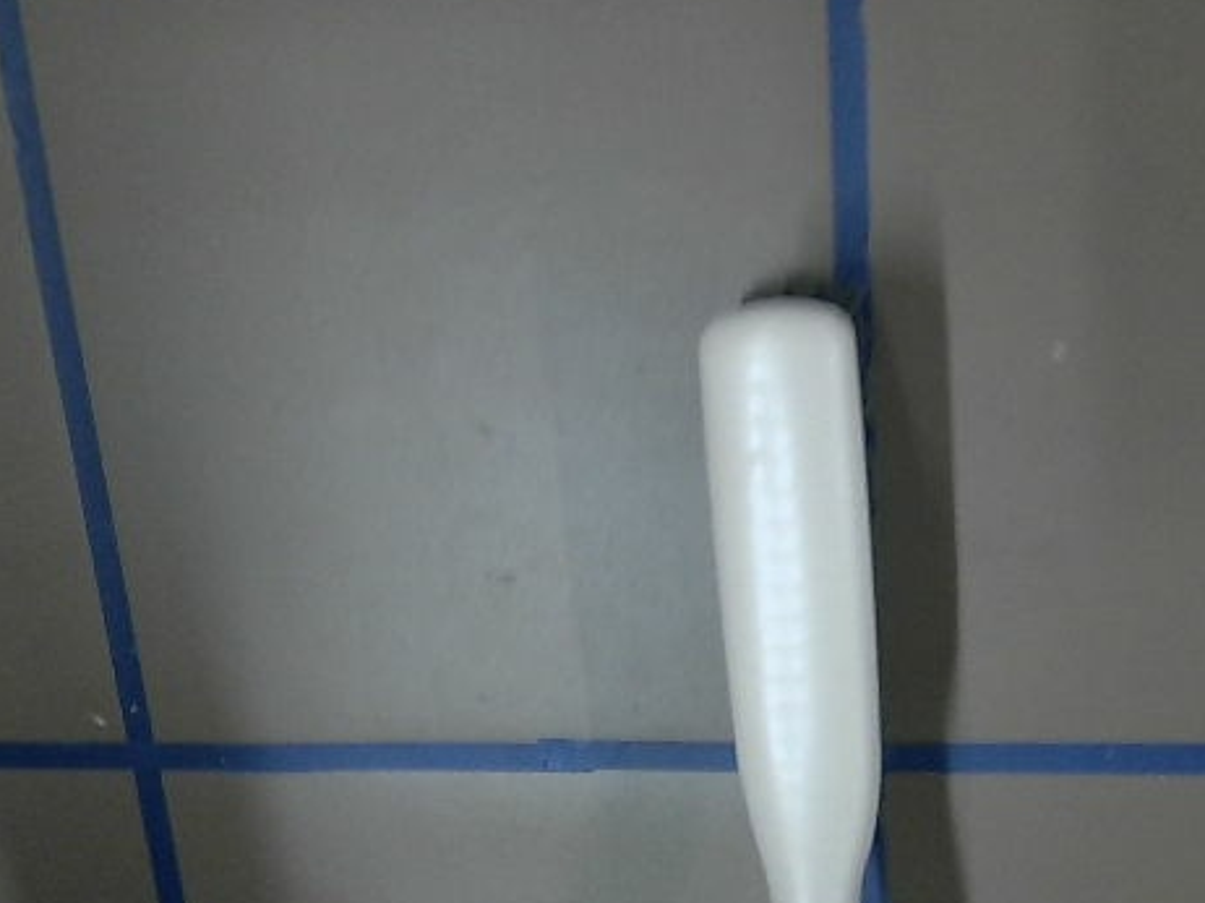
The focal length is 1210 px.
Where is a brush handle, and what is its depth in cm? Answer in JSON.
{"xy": [781, 369], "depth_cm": 28.1}
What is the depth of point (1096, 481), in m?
0.337
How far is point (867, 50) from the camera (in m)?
0.315
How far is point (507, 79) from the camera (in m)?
0.329
